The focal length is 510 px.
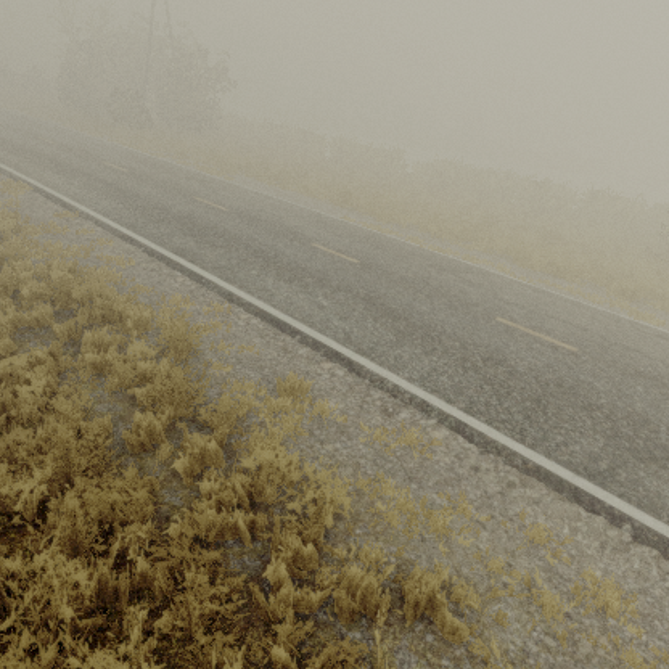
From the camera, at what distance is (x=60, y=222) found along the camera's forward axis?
12.1m

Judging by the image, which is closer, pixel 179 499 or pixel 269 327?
pixel 179 499

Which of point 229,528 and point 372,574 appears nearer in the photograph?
point 372,574

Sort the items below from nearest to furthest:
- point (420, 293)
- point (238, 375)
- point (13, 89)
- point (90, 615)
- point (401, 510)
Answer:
point (90, 615)
point (401, 510)
point (238, 375)
point (420, 293)
point (13, 89)

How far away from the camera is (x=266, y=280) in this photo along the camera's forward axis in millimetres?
10253

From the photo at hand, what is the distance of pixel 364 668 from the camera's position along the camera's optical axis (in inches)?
145

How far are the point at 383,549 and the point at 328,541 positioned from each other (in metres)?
0.51

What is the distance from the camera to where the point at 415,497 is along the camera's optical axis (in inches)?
227

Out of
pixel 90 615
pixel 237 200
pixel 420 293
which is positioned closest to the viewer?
pixel 90 615

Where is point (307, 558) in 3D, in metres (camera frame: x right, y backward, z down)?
(-0.24, -4.56, 1.87)

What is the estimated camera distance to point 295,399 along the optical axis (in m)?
6.98

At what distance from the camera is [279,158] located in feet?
91.8

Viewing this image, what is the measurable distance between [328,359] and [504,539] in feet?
11.7

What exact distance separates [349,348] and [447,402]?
1.78 meters

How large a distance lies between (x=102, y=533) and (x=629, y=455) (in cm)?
615

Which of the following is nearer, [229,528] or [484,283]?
[229,528]

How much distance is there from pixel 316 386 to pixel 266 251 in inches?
211

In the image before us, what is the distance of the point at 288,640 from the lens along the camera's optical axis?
4067mm

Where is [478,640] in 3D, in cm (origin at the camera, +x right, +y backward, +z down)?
(110, -436, 235)

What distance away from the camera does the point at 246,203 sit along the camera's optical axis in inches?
635
